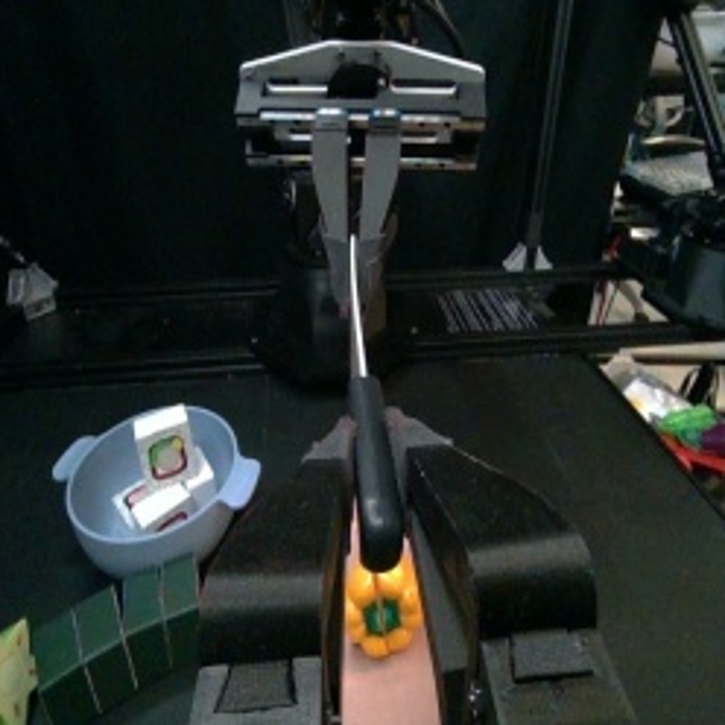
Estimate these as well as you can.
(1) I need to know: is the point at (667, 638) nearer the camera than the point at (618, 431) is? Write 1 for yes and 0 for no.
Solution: 1
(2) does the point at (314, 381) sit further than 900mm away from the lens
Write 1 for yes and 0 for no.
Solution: 0
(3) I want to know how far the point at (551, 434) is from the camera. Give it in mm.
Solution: 443mm.
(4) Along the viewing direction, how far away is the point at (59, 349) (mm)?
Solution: 534mm.
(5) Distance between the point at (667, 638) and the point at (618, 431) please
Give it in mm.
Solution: 181mm.
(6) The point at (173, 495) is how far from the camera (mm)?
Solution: 302mm.
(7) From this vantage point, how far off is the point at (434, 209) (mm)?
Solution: 706mm.
